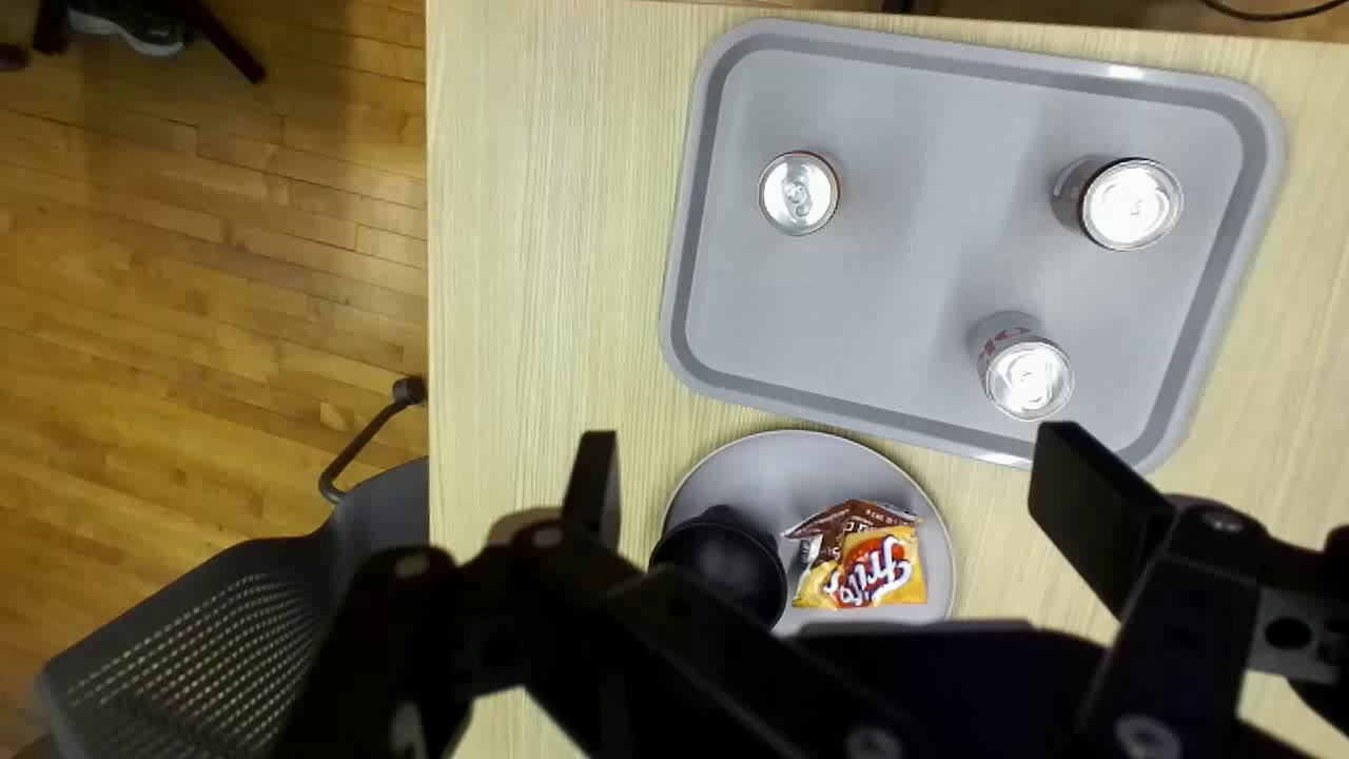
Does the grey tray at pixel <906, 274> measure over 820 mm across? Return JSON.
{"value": false}
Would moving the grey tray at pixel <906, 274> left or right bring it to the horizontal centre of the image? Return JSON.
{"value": "left"}
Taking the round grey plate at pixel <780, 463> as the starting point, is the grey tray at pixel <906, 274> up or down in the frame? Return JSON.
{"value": "up"}
